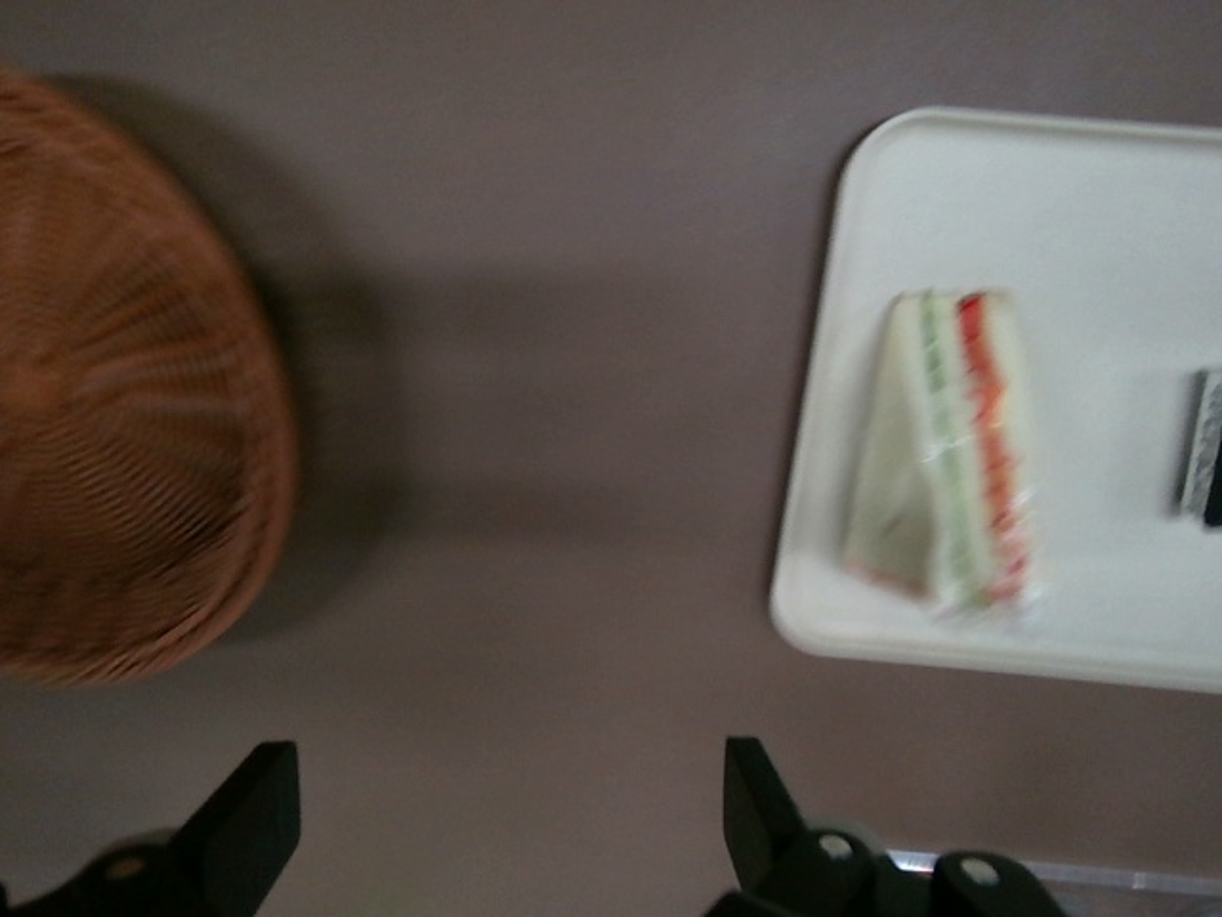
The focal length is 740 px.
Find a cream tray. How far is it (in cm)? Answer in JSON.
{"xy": [1068, 211], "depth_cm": 32.9}
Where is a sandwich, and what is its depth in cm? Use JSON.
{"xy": [948, 463], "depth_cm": 33.9}
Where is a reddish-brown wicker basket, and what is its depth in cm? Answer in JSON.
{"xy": [115, 402], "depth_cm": 36.6}
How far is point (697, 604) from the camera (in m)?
0.406
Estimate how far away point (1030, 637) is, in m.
0.400
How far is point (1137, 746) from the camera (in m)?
0.421
